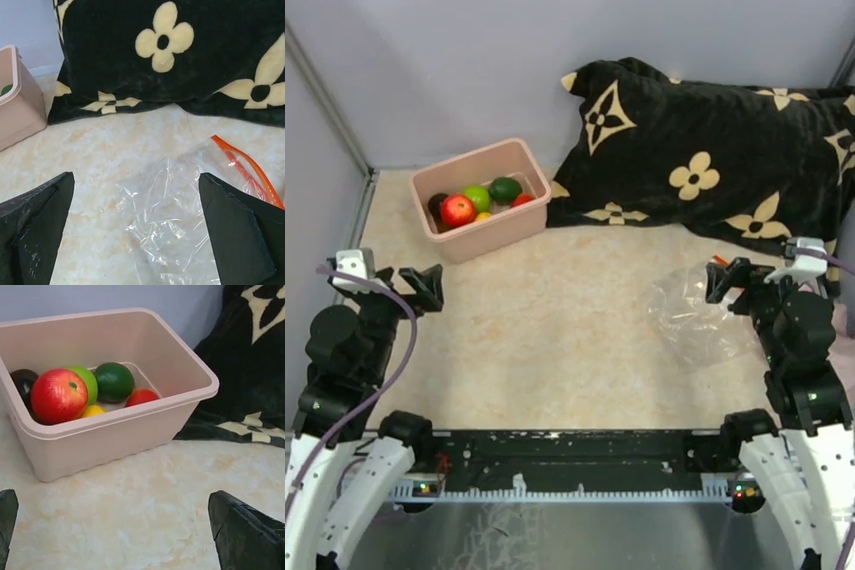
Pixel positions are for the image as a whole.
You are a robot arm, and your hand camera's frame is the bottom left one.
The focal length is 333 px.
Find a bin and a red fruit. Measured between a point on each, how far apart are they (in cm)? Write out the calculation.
Bin: at (115, 435), depth ~ 44.6 cm
Red fruit: at (58, 395), depth ~ 44.3 cm
Gap across the image ~ 9.3 cm
Depth gap = 44.6 - 44.3 = 0.3 cm
Total distance = sqrt(gap across the image**2 + depth gap**2) = sqrt(9.3**2 + 0.3**2) = 9.3 cm
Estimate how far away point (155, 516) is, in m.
0.490
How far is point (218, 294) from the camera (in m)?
0.643
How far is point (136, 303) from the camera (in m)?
0.649
